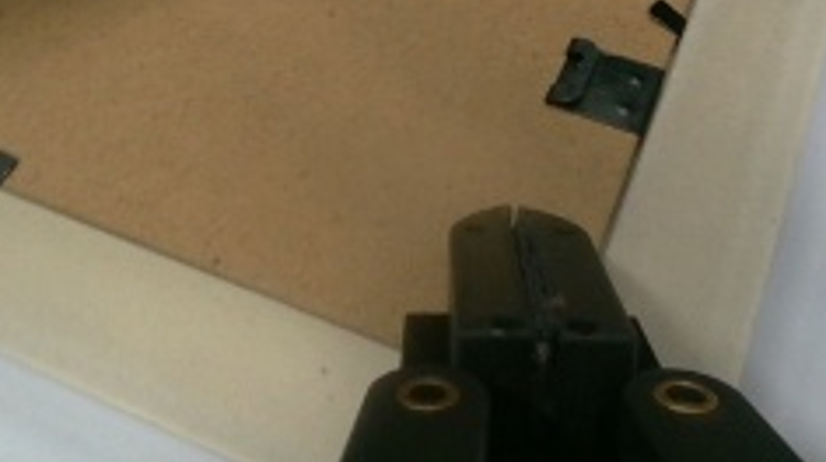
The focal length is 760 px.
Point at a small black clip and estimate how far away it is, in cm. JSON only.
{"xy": [607, 85], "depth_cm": 14.4}
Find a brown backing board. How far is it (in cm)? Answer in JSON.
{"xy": [222, 85], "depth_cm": 15.4}
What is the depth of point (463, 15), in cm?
15.9
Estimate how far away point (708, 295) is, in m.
0.112
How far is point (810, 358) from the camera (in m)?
0.124
